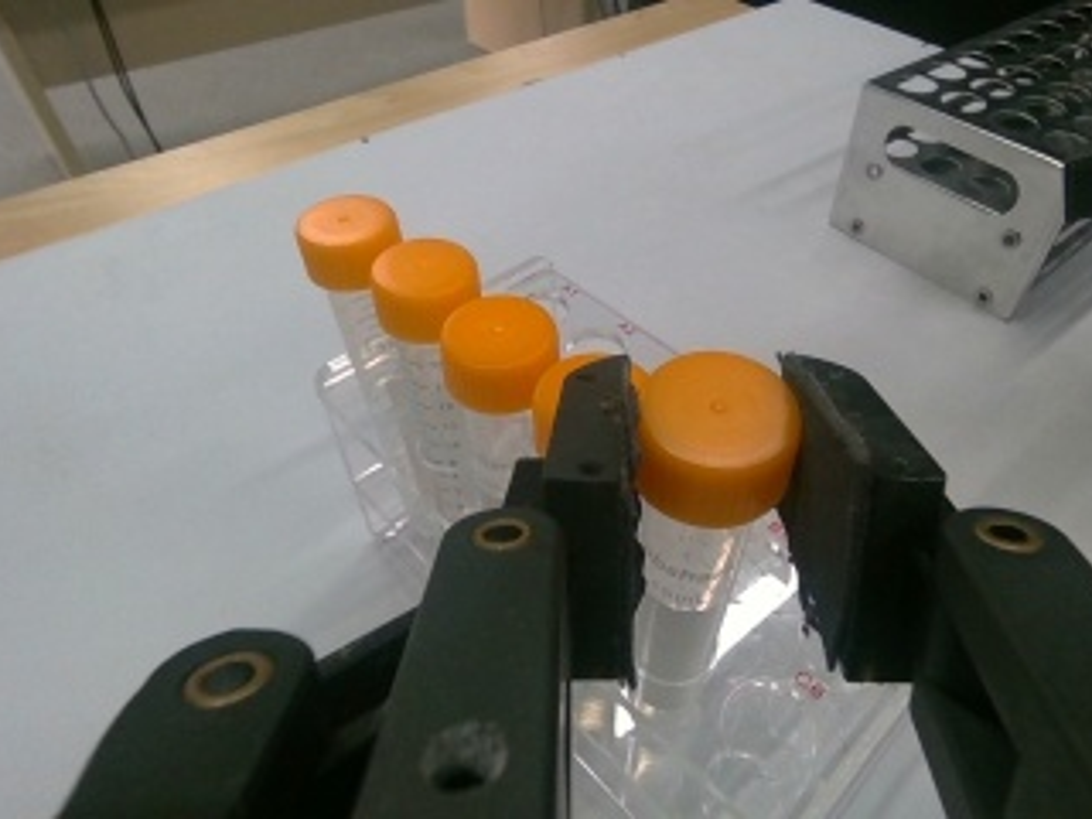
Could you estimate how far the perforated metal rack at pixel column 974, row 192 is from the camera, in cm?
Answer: 31.6 centimeters
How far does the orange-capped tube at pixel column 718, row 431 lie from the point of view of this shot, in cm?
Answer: 9.6 centimeters
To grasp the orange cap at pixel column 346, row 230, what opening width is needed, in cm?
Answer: 1.9 centimeters
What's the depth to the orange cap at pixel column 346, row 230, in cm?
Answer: 15.1 centimeters
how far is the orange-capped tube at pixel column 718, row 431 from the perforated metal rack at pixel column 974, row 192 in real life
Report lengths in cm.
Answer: 27.6 centimeters
